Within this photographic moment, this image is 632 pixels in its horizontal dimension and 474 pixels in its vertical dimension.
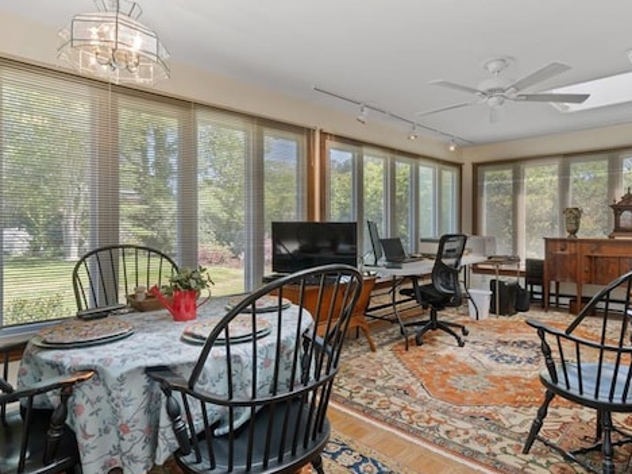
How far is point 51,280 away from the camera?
2758 millimetres

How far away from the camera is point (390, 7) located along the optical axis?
2.26 meters

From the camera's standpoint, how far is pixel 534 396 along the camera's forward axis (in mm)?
2574

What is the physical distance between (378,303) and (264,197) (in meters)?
2.15

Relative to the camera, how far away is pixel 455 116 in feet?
15.0

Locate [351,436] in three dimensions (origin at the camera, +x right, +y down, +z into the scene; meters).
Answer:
(0.21, 1.13, 2.22)

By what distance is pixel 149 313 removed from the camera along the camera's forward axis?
2068mm

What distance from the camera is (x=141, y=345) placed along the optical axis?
5.08ft

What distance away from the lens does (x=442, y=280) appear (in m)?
3.86

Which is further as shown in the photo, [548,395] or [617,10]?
[617,10]

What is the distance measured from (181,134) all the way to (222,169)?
45cm

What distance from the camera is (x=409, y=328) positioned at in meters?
4.30

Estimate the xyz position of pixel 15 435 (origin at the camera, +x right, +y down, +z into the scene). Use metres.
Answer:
(-1.08, 0.72, 1.52)

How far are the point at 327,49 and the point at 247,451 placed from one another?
2.65 m

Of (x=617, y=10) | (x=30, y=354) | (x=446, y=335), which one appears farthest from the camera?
(x=446, y=335)

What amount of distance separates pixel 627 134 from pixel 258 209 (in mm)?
4758

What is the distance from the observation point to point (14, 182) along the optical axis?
2.60 m

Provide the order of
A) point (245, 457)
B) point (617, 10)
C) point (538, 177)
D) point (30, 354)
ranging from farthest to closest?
point (538, 177) → point (617, 10) → point (30, 354) → point (245, 457)

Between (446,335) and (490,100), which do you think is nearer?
(490,100)

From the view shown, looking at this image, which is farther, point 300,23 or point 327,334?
point 300,23

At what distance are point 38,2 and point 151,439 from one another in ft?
8.38

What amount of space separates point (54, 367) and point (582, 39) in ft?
11.6

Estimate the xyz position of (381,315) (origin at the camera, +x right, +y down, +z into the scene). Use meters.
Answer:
(0.84, 0.98, 4.88)
